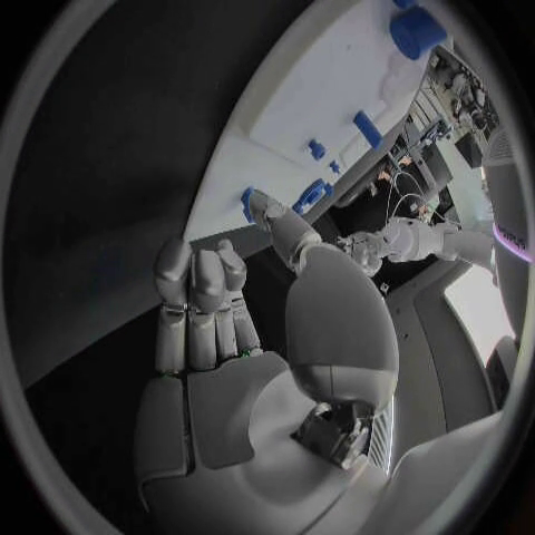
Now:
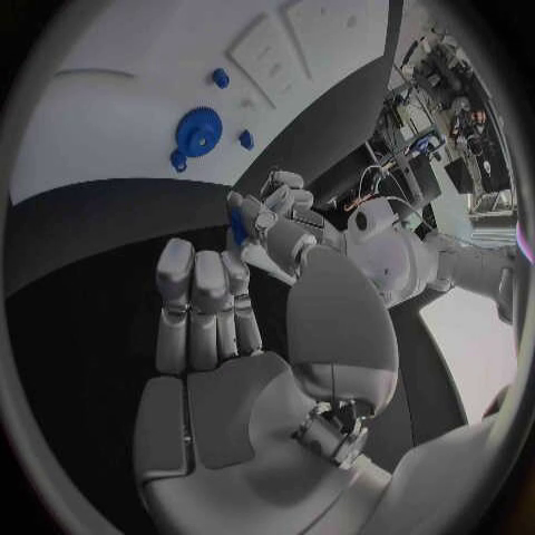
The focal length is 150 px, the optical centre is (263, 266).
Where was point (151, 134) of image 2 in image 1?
[293, 195]
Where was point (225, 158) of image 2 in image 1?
hidden
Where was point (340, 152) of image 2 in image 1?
[368, 167]
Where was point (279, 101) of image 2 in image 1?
[348, 164]
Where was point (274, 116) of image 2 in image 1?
[342, 170]
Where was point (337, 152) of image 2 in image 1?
[366, 168]
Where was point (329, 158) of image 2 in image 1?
[360, 174]
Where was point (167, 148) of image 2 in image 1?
[293, 201]
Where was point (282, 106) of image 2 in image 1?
[348, 165]
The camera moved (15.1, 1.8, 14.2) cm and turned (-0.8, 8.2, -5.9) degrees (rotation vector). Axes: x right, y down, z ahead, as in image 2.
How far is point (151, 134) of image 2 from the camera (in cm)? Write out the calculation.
In image 1: (293, 195)
Lens distortion: too large to triangulate
Estimated depth: about 11.4 cm
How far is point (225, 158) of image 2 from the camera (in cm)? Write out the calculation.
In image 1: hidden, so can't triangulate
Estimated depth: about 23.2 cm
